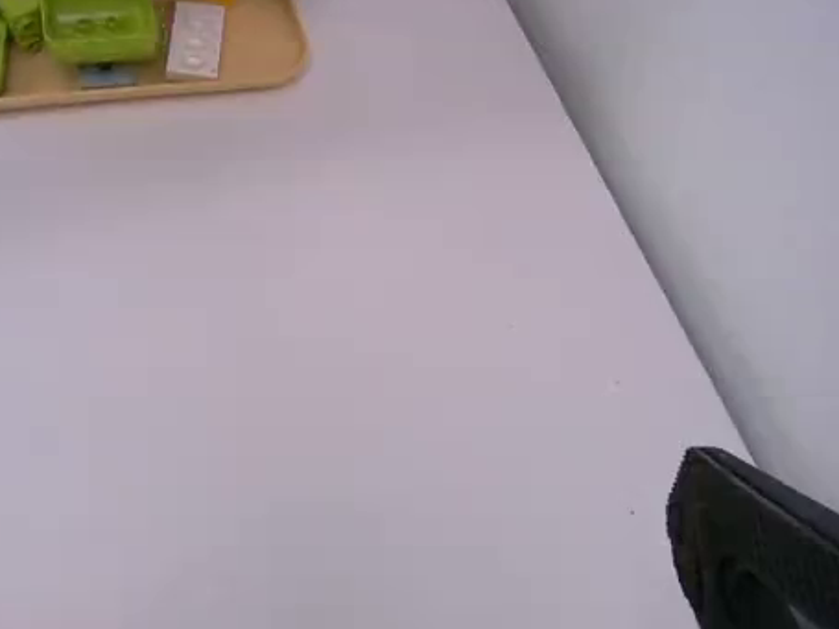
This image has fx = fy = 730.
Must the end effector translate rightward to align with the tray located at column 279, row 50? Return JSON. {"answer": false}
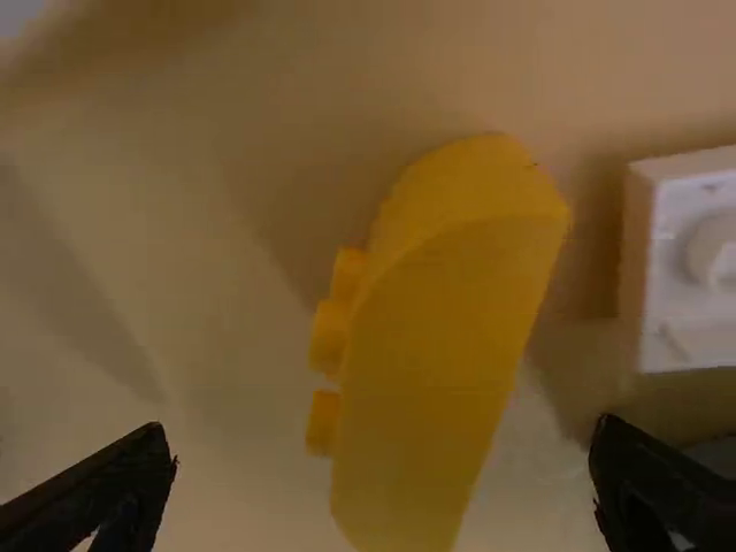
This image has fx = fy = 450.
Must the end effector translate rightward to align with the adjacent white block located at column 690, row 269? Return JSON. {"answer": true}
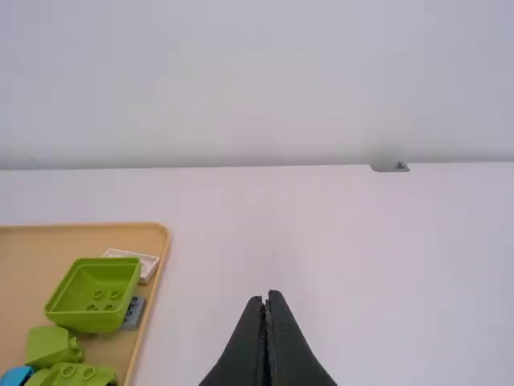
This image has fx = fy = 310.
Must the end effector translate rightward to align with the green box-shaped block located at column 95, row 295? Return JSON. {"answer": false}
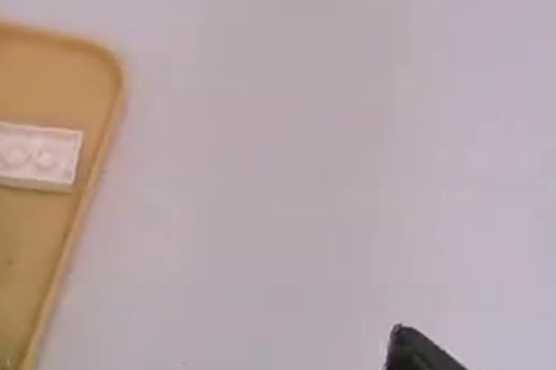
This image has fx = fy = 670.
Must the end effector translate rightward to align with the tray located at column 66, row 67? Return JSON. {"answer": false}
